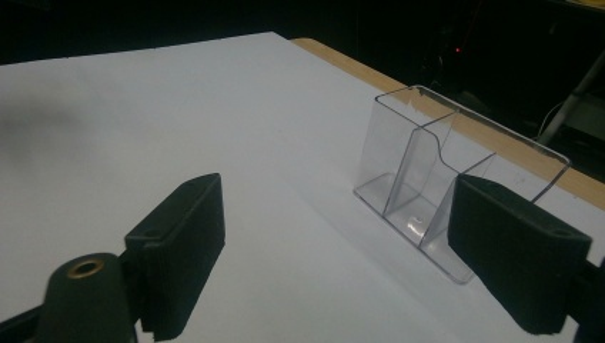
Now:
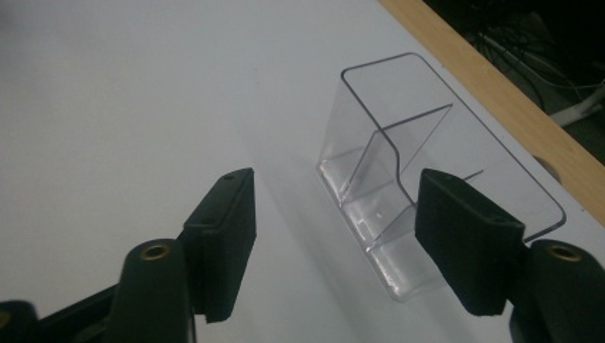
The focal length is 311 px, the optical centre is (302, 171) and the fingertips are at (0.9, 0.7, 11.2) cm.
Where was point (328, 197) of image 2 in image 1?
[371, 213]
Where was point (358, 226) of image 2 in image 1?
[403, 230]
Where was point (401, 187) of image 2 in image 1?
[445, 165]
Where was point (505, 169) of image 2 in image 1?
[513, 147]
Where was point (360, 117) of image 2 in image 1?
[397, 126]
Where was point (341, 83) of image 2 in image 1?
[376, 104]
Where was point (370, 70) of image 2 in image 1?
[393, 96]
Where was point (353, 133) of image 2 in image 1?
[384, 154]
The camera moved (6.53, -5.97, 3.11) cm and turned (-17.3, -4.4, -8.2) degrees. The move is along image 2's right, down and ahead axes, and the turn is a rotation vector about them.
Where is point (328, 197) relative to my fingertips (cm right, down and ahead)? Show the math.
Match in image 1: (371, 213)
Lens distortion: small
With the camera's turn undone = (371, 213) rotated by (17.3, 4.4, 8.2) degrees = (397, 130)
Disparity in x = 397 - 328 = 69 px
Pixels from centre = 397 - 302 = 95 px
Depth = (focal length * move right - pixels from centre * move ahead) / disparity = (311 * 6.53 - 95 * 3.11) / 69 = (2030.83 - 295.45) / 69 = 1735.38 / 69 = 25.2 cm
Right of the camera = (x - centre x) * depth / focal length = (328 - 302) * 25.2 / 311 = 2.1 cm
Down from the camera = (y - centre y) * depth / focal length = (197 - 171) * 25.2 / 311 = 2.1 cm
Offset = (right, down, depth) - fingertips = (2.1, 2.1, 25.2) - (0.9, 0.7, 11.2) = (1.2, 1.4, 14.0) cm
If I closed now, would that point be between the fingertips? no
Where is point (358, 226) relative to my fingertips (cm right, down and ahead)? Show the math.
Match in image 1: (403, 230)
Lens distortion: small
With the camera's turn undone = (403, 230) rotated by (17.3, 4.4, 8.2) degrees = (425, 152)
Disparity in y = 152 - 226 = -74 px
Pixels from centre = 152 - 171 = -19 px
Depth = (focal length * move down - pixels from centre * move ahead) / disparity = (311 * (-5.97) - (-19) * 3.11) / (-74) = (-1856.67 - (-59.09)) / (-74) = -1797.58 / (-74) = 24.3 cm
Right of the camera = (x - centre x) * depth / focal length = (358 - 302) * 24.3 / 311 = 4.4 cm
Down from the camera = (y - centre y) * depth / focal length = (226 - 171) * 24.3 / 311 = 4.3 cm
Offset = (right, down, depth) - fingertips = (4.4, 4.3, 24.3) - (0.9, 0.7, 11.2) = (3.5, 3.6, 13.1) cm
If I closed now, would that point be between the fingertips? no
